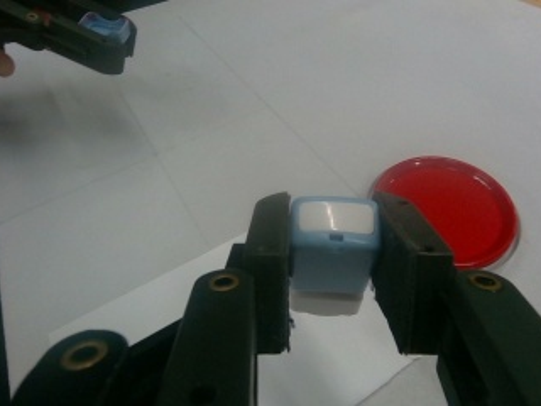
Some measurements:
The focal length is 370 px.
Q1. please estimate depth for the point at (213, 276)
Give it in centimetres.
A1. 7.2cm or so.

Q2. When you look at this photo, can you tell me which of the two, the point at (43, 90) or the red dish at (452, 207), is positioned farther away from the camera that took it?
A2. I'd go with the point at (43, 90).

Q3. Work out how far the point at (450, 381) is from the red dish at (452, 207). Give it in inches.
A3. 5.7in

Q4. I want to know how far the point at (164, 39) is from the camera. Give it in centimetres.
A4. Roughly 37.5cm from the viewpoint.

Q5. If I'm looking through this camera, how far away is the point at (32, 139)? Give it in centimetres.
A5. Maybe 29.4cm.

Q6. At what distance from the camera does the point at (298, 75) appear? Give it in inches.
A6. 12.2in.

